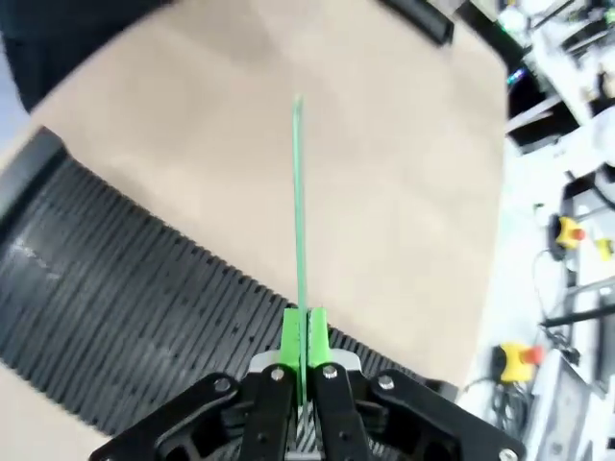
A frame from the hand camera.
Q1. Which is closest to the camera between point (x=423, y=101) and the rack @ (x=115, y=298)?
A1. Of the two, point (x=423, y=101) and the rack @ (x=115, y=298), the one nearest the camera is the rack @ (x=115, y=298).

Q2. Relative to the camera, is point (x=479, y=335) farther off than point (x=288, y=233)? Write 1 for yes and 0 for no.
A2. 1

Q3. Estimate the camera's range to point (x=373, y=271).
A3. In camera coordinates, point (x=373, y=271) has a depth of 0.377 m.

